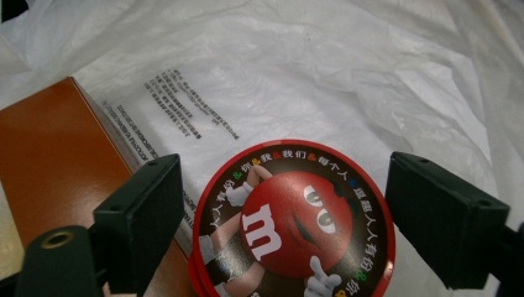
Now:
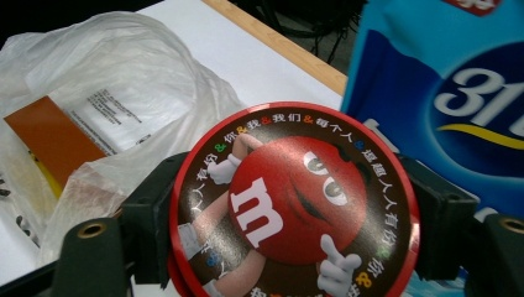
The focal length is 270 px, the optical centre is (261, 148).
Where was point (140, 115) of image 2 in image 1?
[236, 124]
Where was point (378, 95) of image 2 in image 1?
out of view
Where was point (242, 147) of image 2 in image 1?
moved
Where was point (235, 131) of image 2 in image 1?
moved
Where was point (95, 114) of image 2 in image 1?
[157, 115]
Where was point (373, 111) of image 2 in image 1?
out of view
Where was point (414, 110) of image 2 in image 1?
out of view
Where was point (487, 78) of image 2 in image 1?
out of view
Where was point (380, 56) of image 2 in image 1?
out of view
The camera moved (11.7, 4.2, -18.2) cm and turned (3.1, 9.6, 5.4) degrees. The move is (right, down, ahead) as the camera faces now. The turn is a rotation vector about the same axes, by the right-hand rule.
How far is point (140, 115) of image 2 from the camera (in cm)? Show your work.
Match in image 1: (236, 124)
Lens distortion: small
Without the rotation = (236, 124) rotated by (-3.1, -9.6, -5.4) degrees = (188, 143)
Shift in x = 188 - 140 = 48 px
Pixels from centre = 188 - 261 = -73 px
Depth = (focal length × move right - pixels from centre × move ahead) / shift = (270 × 11.7 - (-73) × (-18.2)) / 48 = (3159 - 1328.6) / 48 = 1830.4 / 48 = 38.1 cm
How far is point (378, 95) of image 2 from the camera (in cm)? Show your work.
Match in image 1: out of view, so can't triangulate
Depth by eye ≈ 16.2 cm
